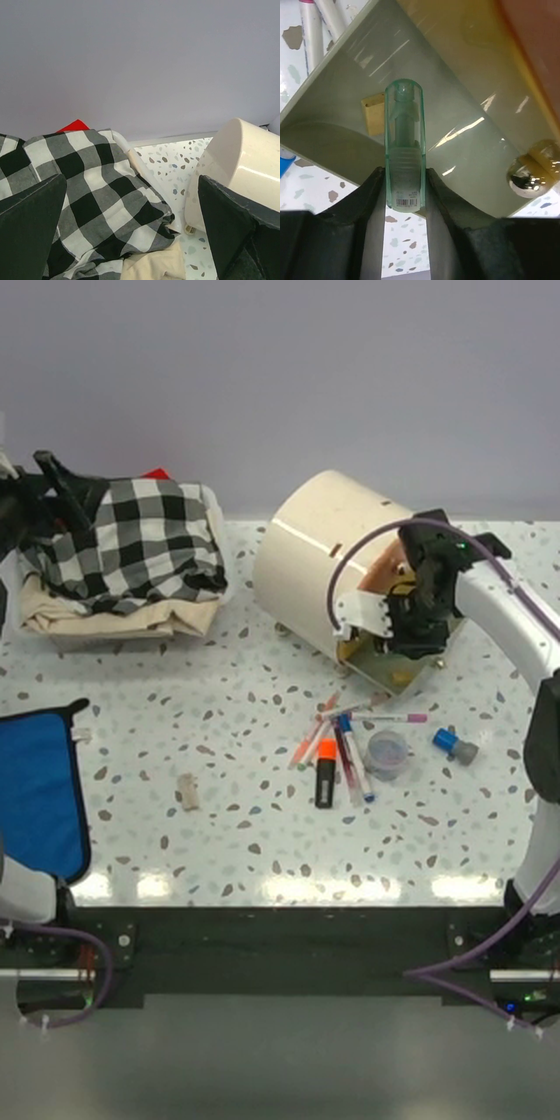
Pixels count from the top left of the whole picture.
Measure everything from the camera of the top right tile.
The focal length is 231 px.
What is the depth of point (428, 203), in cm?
11.1
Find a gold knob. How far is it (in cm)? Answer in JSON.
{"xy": [534, 172], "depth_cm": 11.6}
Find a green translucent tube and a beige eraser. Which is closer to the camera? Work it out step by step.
Green translucent tube: at (404, 146), depth ≈ 12.5 cm
Beige eraser: at (372, 114), depth ≈ 18.4 cm
Comparison: 12.5 < 18.4
Closer: green translucent tube
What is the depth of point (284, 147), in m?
0.13
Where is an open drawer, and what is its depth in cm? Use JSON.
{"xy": [333, 116], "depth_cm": 18.3}
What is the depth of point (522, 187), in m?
0.12
